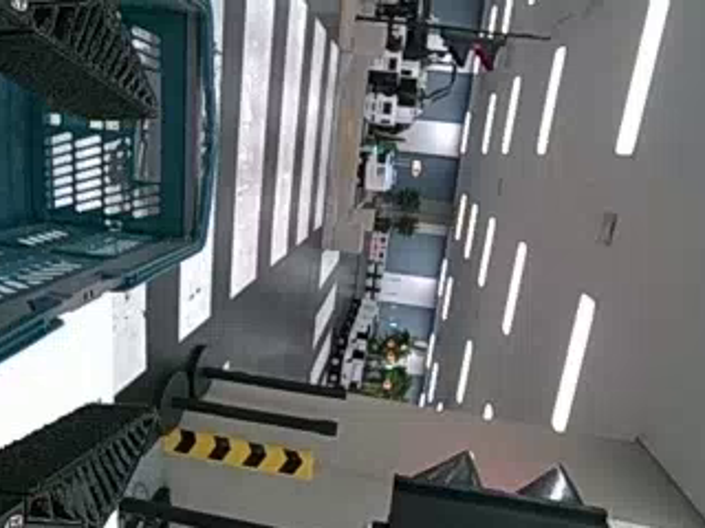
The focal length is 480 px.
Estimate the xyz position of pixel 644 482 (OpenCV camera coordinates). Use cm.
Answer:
(154.7, 116.6, 256.7)

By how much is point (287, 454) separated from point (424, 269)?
10608 mm

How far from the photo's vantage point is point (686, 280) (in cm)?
275.3

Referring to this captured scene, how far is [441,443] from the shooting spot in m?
2.746

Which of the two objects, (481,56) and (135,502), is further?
(481,56)

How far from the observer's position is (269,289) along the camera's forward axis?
4.207 metres

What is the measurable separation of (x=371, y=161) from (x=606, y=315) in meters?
6.079

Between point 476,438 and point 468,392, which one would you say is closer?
point 476,438

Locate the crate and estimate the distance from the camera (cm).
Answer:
(188, 221), 40.8 cm

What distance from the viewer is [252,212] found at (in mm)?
3433

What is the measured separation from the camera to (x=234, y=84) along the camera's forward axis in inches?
108.64

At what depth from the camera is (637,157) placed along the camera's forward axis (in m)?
3.523

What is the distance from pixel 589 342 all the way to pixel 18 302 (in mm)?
4266

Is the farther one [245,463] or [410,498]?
[245,463]

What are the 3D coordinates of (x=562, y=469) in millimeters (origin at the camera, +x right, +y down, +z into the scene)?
(811, 797, 1862)

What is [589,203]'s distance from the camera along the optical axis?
433.7 centimetres

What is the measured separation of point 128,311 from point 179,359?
645 mm

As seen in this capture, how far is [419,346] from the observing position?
12.925 meters
